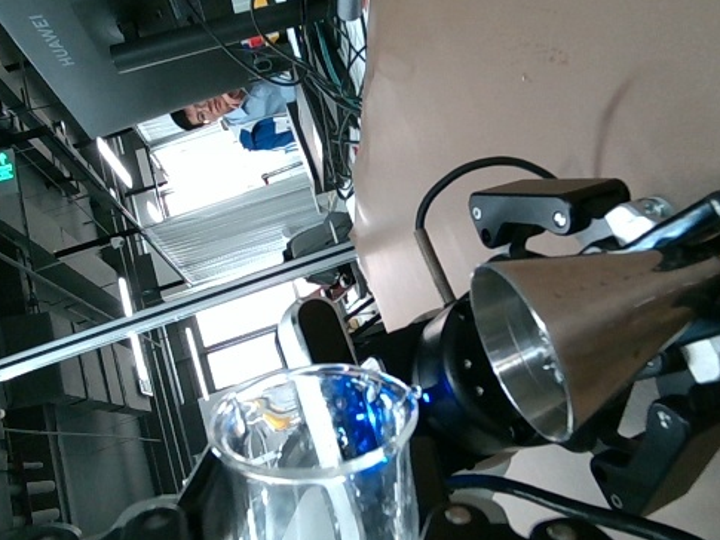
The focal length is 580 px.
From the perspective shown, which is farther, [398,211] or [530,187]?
[398,211]

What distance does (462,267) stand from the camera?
0.62 meters

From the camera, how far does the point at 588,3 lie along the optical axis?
281mm

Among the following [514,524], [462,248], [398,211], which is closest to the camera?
[462,248]

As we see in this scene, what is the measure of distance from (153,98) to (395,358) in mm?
890

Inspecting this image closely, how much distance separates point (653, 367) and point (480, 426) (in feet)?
0.30

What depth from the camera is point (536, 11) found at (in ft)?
1.07

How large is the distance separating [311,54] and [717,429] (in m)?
0.84

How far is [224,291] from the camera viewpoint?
1346mm

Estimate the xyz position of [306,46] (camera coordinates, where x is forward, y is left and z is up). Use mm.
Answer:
(888, 84, 350)

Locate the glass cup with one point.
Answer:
(315, 490)

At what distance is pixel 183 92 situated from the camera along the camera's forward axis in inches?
40.41

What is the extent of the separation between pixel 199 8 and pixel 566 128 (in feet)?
2.34

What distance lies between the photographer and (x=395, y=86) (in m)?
0.65

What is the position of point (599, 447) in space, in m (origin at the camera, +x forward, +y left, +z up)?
(0.215, -0.089, -0.066)

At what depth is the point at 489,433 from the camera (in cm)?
24.9

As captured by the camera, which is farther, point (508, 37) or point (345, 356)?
point (508, 37)

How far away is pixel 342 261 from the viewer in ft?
4.60
